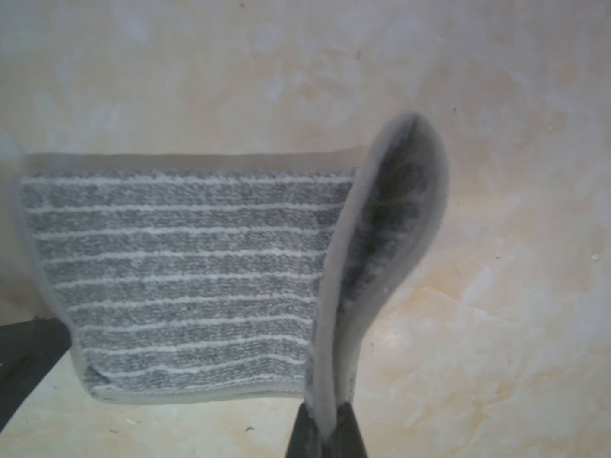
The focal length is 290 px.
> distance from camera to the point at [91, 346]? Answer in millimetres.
About 165 millimetres from the camera.
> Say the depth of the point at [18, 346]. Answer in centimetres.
Close to 14.5 centimetres.
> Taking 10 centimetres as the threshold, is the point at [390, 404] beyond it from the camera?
Yes.
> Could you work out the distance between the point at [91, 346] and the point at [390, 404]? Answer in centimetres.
Estimated: 18.0 centimetres.
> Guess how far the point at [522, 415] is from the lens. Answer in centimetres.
Around 18.8 centimetres.
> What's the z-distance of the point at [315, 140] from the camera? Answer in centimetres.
The camera is 15.7 centimetres from the point at [315, 140].
